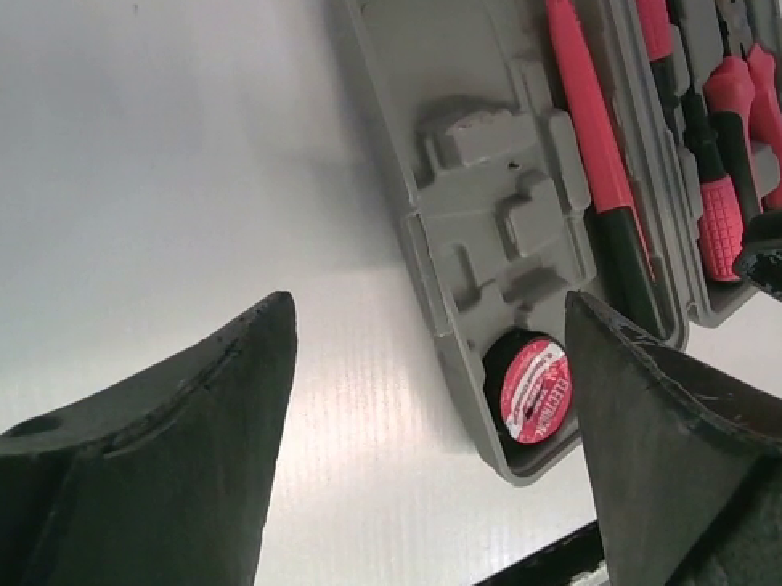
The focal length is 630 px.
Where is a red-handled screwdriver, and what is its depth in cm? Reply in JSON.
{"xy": [720, 228], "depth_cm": 30.7}
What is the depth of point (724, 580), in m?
0.072
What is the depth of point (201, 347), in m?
0.108
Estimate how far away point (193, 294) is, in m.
0.191
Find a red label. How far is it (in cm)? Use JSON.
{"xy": [538, 386], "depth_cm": 25.0}
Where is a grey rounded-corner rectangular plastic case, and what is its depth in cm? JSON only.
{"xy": [442, 40], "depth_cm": 23.3}
